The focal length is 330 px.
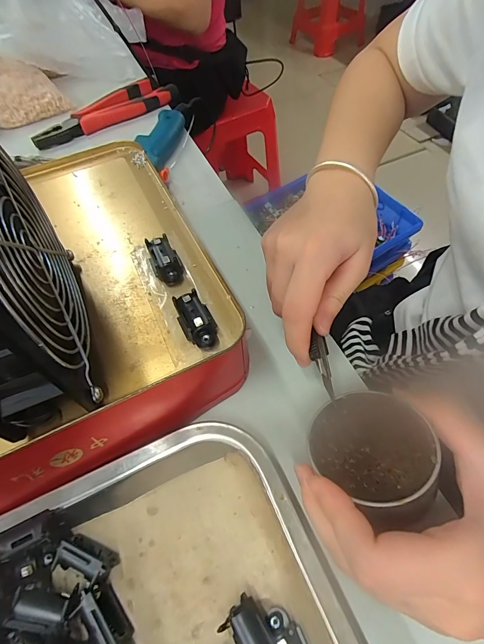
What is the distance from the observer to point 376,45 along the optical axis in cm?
31.0

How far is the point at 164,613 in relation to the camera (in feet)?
0.583

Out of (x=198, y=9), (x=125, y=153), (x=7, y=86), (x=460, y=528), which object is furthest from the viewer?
(x=198, y=9)

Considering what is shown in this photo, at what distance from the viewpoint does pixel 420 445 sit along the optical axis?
169 mm

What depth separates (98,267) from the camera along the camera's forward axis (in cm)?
22.6

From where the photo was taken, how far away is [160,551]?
0.193 meters

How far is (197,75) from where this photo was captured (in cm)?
85.4

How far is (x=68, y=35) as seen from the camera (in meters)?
0.432

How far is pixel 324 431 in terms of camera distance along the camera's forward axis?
18.9 cm

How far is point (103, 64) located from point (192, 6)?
0.408 metres

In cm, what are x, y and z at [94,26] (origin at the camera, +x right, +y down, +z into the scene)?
(-20.9, -42.0, 45.8)

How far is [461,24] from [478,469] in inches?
11.64

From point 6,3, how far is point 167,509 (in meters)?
0.670

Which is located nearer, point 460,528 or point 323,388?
point 460,528

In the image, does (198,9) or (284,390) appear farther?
(198,9)

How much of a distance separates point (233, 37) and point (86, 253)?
93.6 centimetres

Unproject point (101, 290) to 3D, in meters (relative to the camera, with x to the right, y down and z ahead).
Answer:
(-0.091, -0.021, 0.216)

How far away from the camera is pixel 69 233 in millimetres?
245

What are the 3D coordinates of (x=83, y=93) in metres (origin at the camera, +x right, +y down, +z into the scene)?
(-0.254, -0.367, 0.522)

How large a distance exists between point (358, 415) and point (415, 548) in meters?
0.067

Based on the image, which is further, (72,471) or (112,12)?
(112,12)

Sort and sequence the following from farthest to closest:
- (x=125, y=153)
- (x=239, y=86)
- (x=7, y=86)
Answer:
(x=239, y=86), (x=7, y=86), (x=125, y=153)

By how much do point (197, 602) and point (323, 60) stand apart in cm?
288.5
